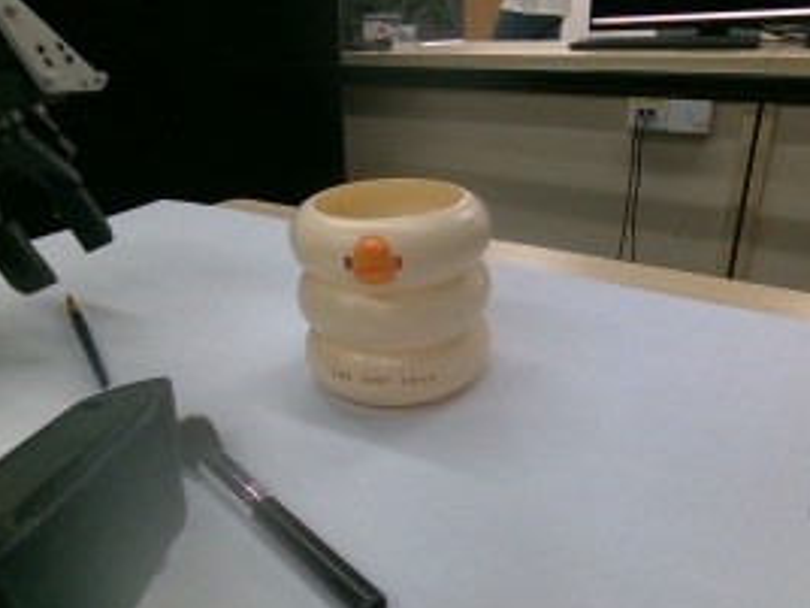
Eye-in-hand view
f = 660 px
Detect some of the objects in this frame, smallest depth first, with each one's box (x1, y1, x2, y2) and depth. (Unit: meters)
1. cream duck cup: [290, 178, 490, 405]; 0.301 m
2. white wall socket: [626, 97, 713, 136]; 1.418 m

